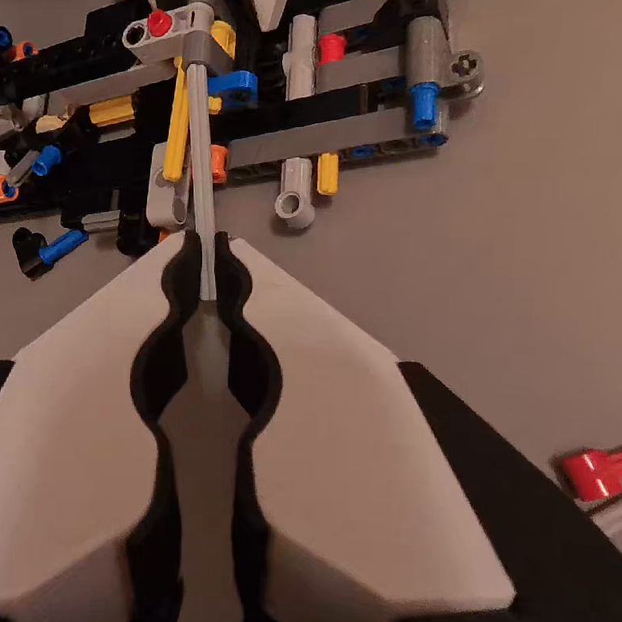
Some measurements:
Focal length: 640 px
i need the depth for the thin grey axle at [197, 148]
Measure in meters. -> 0.150 m.
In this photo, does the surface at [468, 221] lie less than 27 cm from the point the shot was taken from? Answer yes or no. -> Yes.
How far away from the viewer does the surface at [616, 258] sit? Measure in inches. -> 5.7 in.
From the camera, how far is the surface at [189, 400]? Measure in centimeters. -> 17.4 cm.
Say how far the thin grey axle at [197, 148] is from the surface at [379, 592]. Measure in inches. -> 4.4 in.
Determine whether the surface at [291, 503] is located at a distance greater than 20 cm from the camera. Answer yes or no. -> No.
